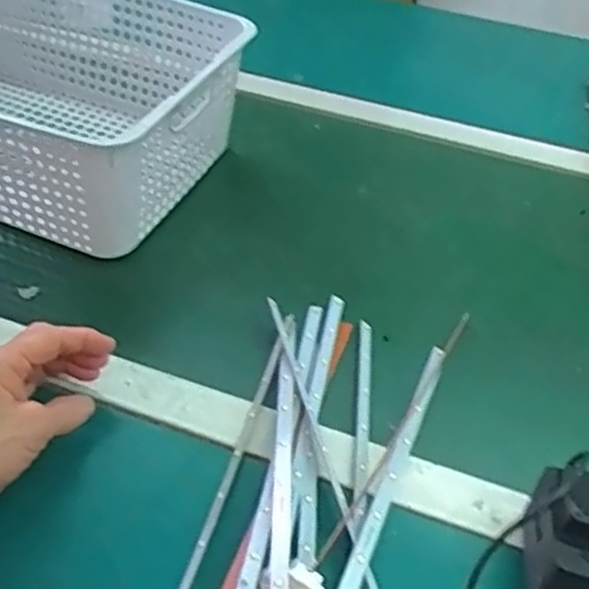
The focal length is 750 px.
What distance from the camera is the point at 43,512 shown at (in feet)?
1.427

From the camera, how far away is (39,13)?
2.464 ft

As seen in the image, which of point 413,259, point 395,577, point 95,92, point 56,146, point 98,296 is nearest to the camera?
point 395,577

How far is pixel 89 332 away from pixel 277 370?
137 mm

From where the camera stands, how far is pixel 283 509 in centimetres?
42.9

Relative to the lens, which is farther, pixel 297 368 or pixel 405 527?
pixel 297 368

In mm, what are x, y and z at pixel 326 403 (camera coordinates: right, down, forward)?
(21, 75, 524)

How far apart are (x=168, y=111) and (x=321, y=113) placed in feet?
0.978

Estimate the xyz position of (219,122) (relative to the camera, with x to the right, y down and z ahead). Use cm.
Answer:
(-7.1, -16.2, 69.6)

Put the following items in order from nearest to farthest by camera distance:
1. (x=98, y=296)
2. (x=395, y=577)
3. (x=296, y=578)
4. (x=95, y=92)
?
(x=296, y=578) < (x=395, y=577) < (x=98, y=296) < (x=95, y=92)

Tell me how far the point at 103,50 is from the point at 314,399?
46.8 centimetres

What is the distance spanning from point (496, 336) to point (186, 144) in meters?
0.303

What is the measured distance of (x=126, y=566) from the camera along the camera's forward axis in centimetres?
41.5

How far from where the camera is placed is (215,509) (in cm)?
44.9

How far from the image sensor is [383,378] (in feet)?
1.812

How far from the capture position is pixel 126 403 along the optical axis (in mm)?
501

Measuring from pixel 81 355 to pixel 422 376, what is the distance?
0.244 meters

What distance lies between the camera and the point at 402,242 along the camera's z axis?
2.345 ft

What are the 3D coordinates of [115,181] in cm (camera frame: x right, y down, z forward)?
(-13.4, -8.4, 54.5)

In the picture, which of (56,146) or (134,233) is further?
(134,233)

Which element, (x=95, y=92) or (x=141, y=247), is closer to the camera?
(x=141, y=247)

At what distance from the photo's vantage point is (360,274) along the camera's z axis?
0.668m
